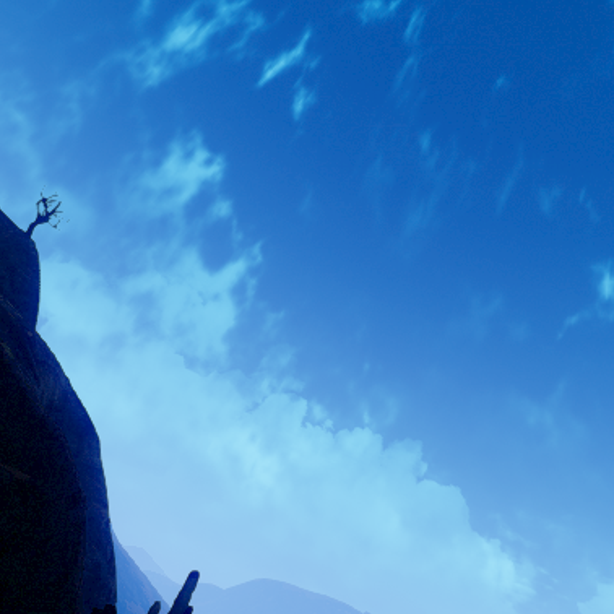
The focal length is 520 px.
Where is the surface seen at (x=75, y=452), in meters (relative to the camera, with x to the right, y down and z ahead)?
(-13.87, 8.91, 30.09)

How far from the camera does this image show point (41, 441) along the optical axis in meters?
13.4

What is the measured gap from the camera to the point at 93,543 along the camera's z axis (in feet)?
93.1

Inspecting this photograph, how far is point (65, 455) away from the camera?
532 inches

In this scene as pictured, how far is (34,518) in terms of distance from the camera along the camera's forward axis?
438 inches

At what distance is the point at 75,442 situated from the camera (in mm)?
30320

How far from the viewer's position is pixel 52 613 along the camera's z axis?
10.9 metres

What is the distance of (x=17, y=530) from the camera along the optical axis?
411 inches

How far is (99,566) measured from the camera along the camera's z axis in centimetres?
2742

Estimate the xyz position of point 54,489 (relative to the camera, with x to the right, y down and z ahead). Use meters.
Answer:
(-6.19, 4.56, 12.22)

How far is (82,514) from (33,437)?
2.39 metres

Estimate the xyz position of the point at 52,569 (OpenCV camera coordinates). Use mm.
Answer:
(-5793, 6041, 11207)

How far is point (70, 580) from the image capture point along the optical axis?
1183 cm
